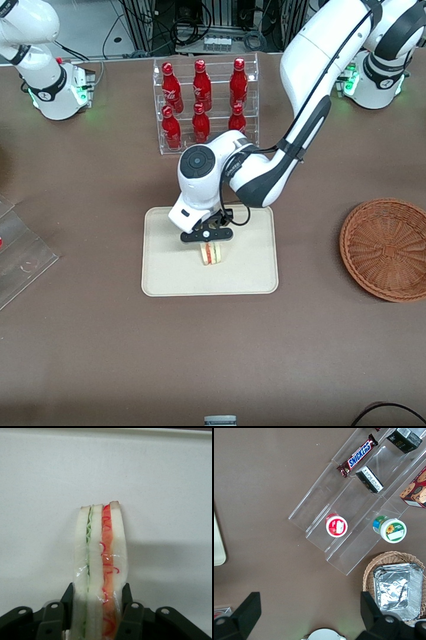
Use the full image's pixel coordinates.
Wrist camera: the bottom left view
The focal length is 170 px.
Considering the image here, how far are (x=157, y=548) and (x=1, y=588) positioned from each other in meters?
0.209

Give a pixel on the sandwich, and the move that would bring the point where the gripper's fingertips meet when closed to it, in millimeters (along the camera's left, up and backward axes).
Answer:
(100, 569), offset (-1, 24, 13)

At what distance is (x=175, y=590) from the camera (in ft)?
0.719

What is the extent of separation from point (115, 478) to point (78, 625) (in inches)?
6.29

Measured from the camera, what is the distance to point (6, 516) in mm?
216

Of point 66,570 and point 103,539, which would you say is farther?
point 66,570

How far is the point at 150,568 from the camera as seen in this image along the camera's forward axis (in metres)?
0.217

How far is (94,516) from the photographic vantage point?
0.602 ft

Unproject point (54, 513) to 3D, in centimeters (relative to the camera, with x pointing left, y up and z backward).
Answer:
(6.3, 2.5, -21.4)

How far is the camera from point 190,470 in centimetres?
20.2

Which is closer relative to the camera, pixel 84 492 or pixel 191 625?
pixel 191 625

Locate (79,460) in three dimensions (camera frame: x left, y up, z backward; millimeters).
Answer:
(31, 87, -206)

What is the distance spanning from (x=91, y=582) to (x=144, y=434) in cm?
17.6

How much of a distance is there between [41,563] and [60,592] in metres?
0.045

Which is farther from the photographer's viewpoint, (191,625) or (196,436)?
(196,436)

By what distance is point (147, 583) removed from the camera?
0.219 meters

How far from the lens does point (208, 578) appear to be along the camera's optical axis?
0.216m

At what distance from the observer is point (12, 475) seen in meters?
0.210

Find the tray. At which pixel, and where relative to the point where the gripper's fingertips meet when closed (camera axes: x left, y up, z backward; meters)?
[24,516], offset (0.096, 0.077, -0.052)
